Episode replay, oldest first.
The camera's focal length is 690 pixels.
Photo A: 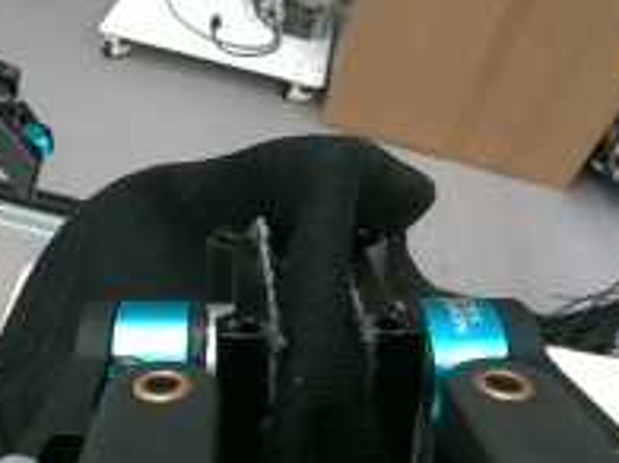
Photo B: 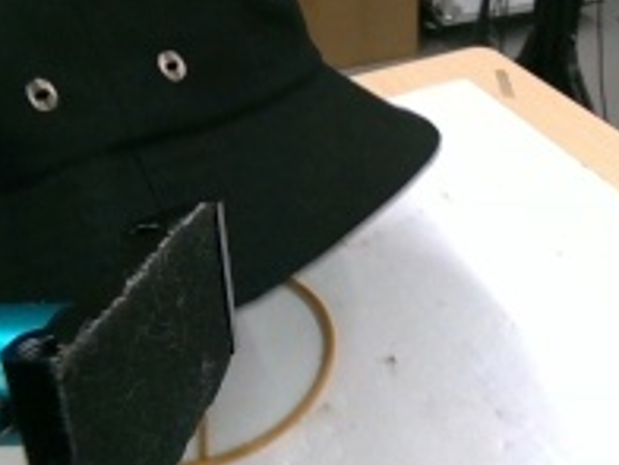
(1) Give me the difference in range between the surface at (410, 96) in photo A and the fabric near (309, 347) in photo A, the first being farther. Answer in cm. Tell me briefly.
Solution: Close to 190 cm.
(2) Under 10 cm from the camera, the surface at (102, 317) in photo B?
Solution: yes
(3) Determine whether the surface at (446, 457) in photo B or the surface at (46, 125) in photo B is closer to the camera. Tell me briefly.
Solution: The surface at (46, 125) in photo B sits closer.
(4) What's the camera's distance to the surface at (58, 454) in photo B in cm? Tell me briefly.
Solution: That's 7 cm.
